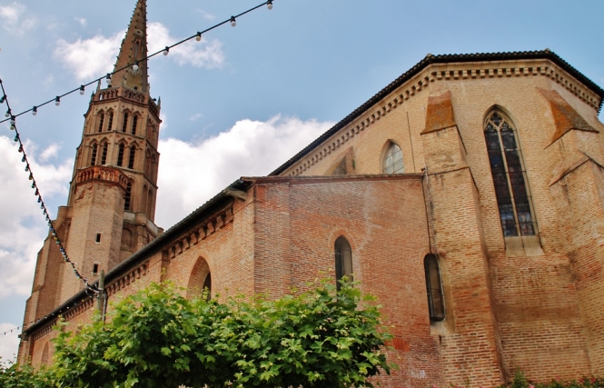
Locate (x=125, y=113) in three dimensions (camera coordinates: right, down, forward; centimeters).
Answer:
(-1335, -613, 4555)

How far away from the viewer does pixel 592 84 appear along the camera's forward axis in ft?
62.7

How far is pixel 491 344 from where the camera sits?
43.8 ft

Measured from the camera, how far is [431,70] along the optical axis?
17.6 meters

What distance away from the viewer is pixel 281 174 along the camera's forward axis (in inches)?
917

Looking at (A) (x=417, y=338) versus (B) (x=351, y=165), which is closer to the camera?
(A) (x=417, y=338)

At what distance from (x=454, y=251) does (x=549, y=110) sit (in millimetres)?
5532

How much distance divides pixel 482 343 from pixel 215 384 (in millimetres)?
6891

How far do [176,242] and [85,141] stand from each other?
30.9 m

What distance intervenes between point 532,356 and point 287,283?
6.30 m

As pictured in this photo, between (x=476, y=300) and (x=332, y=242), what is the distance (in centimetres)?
364

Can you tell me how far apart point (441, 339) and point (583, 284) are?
396cm

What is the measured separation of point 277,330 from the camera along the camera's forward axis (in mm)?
9151

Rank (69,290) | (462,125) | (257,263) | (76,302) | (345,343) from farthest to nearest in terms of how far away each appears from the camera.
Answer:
(69,290) > (76,302) > (462,125) > (257,263) > (345,343)

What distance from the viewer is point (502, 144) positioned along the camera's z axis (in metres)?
17.2

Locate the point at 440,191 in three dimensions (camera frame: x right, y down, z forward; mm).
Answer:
(3603, -71, 15528)

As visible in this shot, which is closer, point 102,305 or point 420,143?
point 102,305

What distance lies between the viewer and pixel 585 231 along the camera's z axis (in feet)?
48.9

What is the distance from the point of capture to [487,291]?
1394 cm

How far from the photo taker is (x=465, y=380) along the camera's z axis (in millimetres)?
13272

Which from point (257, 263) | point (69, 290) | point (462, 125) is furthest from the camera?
point (69, 290)

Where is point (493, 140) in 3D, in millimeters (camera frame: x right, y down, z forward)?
(5553, -1552, 17203)

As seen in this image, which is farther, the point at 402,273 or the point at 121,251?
the point at 121,251
